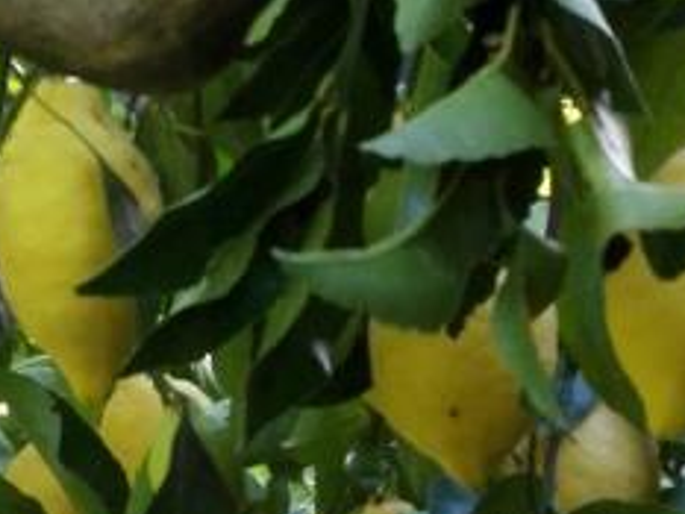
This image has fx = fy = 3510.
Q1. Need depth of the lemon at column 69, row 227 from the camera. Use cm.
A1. 101.4 centimeters

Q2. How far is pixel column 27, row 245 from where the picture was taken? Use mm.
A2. 1019 millimeters

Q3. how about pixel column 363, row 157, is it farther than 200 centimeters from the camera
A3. no

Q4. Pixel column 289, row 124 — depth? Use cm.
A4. 95.6 centimeters

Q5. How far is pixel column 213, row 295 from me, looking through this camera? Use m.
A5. 0.950 meters

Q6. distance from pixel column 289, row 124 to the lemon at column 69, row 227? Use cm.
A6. 8.9 centimeters

